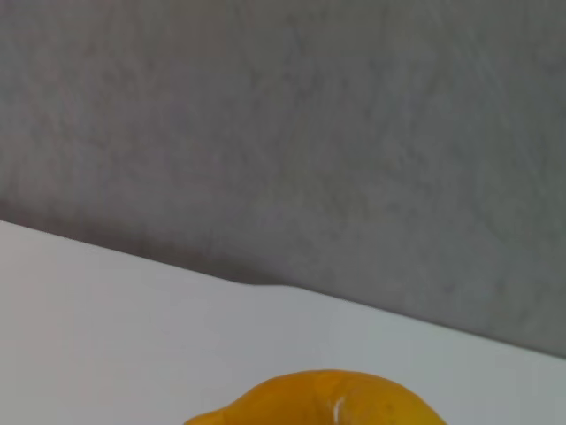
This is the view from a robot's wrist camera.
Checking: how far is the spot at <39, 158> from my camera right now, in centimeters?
Looks like 57.7 cm.
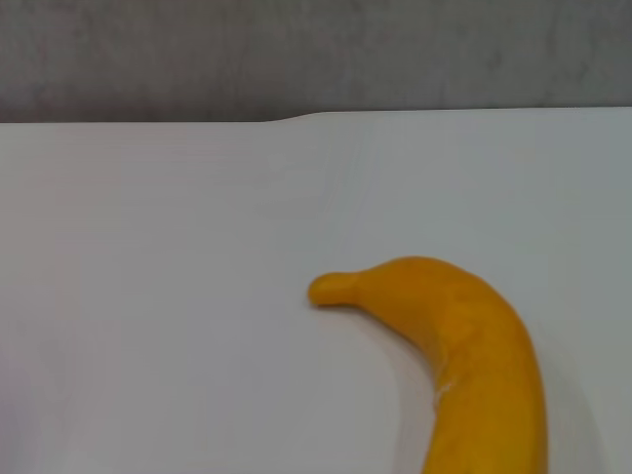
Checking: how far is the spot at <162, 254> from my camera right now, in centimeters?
Looks like 41.1 cm.
